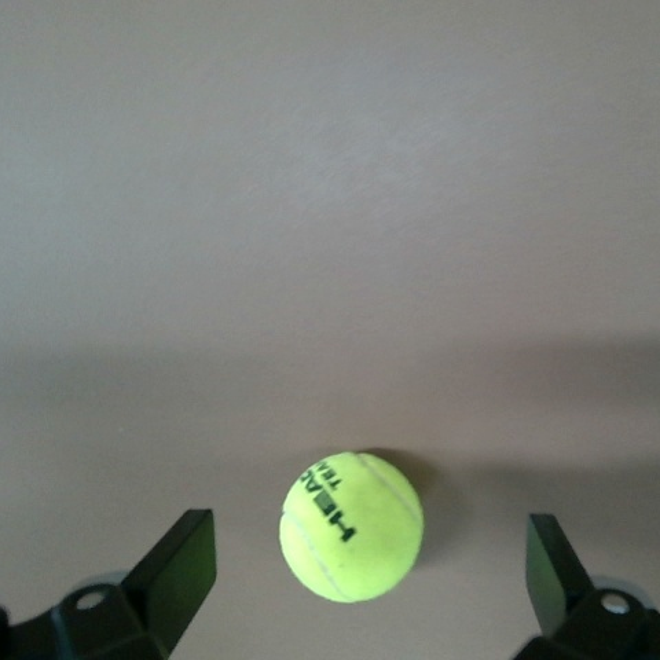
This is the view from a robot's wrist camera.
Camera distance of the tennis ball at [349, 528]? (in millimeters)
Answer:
~239 millimeters
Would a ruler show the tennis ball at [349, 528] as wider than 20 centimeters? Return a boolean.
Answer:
False
